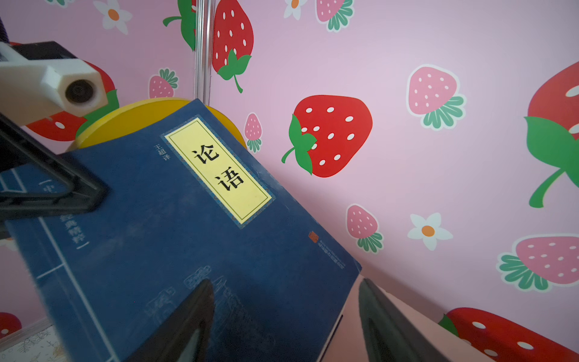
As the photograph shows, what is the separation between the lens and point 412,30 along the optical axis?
32.0 cm

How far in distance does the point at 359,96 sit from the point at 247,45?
325 mm

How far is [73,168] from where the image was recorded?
4.68 inches

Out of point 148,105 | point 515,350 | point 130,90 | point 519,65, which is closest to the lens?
point 148,105

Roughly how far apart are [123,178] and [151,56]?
20.33 inches

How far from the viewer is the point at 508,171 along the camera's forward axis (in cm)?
28.1

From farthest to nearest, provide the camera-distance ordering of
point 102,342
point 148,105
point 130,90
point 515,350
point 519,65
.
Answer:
point 130,90 > point 515,350 > point 519,65 > point 148,105 > point 102,342

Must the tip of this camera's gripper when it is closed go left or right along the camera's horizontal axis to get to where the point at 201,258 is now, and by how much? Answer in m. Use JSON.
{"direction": "left", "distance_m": 0.051}

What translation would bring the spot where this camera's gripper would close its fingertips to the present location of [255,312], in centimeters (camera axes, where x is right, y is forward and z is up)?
(-1.7, 2.5, -2.4)

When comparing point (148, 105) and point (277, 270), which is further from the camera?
point (148, 105)

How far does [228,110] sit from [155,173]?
1.619 feet

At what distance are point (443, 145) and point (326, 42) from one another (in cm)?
27.6

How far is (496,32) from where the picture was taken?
10.52 inches

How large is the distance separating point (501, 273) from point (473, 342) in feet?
0.421

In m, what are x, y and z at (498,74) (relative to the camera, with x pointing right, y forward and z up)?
(0.285, 0.272, 0.128)

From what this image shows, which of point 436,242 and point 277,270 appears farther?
point 436,242

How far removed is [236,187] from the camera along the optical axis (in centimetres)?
15.6

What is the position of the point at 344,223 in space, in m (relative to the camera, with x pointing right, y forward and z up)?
(0.128, 0.443, -0.096)

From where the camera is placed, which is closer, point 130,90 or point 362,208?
point 362,208

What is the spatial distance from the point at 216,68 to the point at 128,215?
580 millimetres

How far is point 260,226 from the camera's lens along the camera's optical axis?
0.146 meters

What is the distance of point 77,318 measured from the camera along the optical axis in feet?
0.320

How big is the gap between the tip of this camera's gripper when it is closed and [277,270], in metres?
0.041

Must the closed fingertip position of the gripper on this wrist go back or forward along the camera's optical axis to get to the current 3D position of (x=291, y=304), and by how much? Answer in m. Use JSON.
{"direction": "forward", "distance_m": 0.031}

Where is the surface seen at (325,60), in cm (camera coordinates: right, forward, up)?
(7.9, 41.0, 22.1)

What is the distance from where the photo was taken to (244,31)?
51.7cm

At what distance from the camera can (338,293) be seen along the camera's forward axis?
0.136 metres
